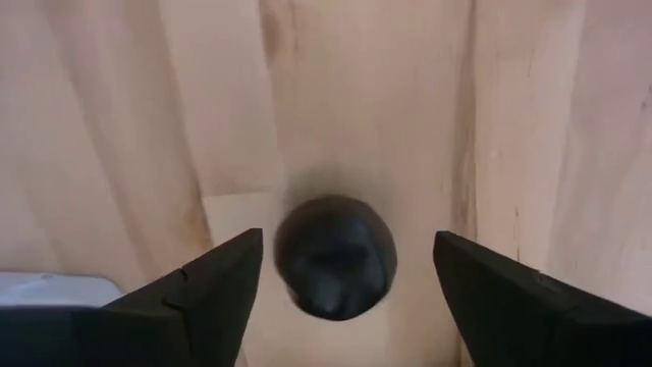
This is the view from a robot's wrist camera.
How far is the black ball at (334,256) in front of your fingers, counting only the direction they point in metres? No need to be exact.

Approximately 0.02 m

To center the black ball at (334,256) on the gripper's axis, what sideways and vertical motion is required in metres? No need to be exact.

Left by 0.01 m / down by 0.02 m

